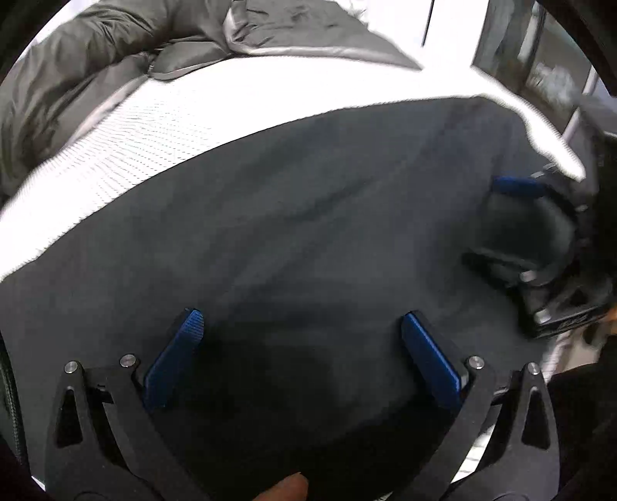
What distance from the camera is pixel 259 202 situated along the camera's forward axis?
157 mm

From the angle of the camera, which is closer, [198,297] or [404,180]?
[198,297]

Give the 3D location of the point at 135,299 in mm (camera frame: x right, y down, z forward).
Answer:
(-110, 37, 126)

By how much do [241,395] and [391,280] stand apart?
10.3cm

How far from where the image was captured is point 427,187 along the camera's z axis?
0.162 meters

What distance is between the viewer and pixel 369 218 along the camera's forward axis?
0.489ft

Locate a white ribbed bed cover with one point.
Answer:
(162, 127)

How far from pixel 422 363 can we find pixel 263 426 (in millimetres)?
81

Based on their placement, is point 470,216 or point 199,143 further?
point 199,143

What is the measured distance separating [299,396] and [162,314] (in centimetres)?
9.2

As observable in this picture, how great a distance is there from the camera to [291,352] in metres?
0.110

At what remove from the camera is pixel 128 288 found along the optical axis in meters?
0.130

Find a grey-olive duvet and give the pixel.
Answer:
(115, 50)

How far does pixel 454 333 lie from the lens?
0.109 meters

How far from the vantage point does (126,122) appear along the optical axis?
29.3 cm

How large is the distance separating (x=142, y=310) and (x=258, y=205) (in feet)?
0.346

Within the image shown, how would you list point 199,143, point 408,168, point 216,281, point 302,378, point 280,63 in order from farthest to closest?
point 280,63 → point 199,143 → point 408,168 → point 216,281 → point 302,378

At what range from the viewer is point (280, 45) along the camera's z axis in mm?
410

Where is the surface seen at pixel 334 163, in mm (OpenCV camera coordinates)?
(26, -61, 172)
